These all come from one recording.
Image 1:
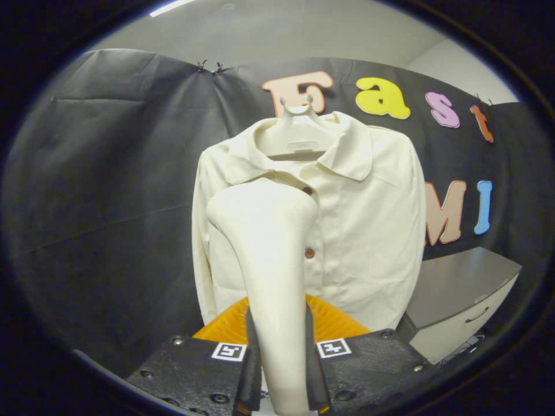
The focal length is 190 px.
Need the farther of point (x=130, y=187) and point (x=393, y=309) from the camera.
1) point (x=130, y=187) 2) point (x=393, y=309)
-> 1
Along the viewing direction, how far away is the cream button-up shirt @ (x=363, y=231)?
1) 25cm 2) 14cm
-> 1
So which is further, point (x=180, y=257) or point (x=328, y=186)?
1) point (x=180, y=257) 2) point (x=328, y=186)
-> 1
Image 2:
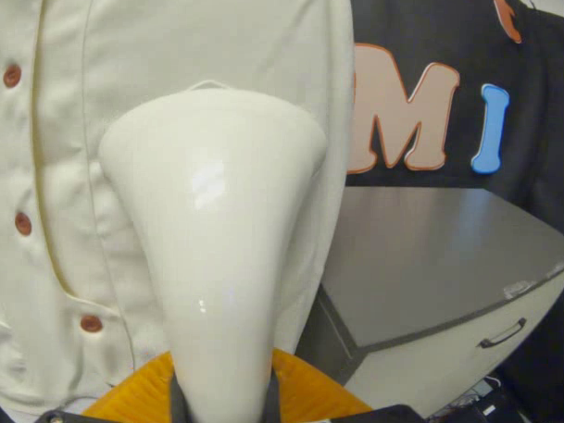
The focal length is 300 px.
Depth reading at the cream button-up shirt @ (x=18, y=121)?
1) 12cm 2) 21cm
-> 1
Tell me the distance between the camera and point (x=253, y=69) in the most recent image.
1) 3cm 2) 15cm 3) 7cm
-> 2
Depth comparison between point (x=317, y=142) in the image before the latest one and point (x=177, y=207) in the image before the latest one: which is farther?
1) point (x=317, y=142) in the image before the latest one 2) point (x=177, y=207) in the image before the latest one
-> 2
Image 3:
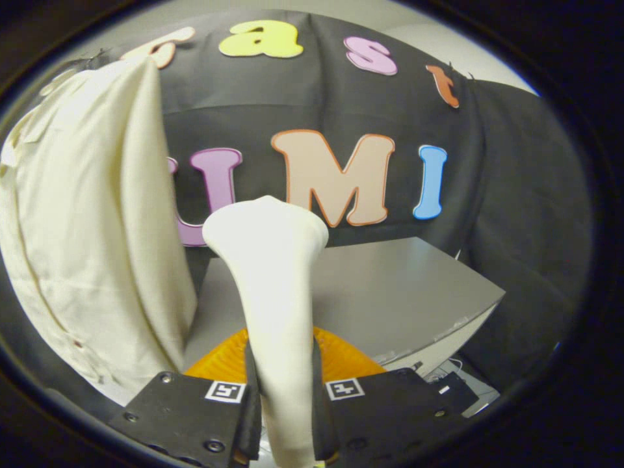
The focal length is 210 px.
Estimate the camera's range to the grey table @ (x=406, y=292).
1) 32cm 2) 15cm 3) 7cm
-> 1
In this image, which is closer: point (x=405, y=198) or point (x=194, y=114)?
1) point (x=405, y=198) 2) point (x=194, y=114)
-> 2
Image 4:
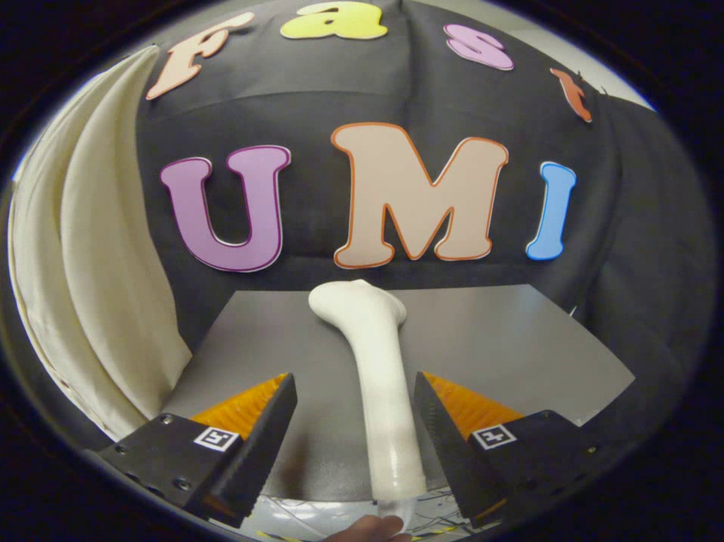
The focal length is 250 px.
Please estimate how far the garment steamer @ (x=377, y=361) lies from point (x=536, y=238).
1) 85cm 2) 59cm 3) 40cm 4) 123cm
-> 2
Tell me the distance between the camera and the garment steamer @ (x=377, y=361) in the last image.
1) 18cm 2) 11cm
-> 1
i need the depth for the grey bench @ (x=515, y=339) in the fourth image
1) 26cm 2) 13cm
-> 1
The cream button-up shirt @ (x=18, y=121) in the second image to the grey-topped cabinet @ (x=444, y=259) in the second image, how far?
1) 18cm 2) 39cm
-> 2
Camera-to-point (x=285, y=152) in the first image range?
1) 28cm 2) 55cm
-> 1
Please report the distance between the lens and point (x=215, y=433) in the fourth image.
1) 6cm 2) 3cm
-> 1
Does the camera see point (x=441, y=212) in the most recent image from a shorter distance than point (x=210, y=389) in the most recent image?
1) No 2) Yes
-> 1
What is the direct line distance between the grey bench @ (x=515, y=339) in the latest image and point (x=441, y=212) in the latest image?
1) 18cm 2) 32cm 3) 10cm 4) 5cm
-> 2
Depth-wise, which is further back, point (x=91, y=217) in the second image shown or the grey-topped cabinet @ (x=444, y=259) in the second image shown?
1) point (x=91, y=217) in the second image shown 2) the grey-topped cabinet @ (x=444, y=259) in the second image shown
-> 2
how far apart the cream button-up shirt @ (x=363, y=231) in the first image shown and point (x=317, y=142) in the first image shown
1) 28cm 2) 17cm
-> 2
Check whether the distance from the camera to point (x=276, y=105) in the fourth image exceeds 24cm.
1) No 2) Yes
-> 2
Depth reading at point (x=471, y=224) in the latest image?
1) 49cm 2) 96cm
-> 1
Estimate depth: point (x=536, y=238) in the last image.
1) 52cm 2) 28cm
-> 1
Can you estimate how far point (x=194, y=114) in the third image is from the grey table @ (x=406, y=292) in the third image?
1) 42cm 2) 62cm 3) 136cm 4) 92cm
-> 2
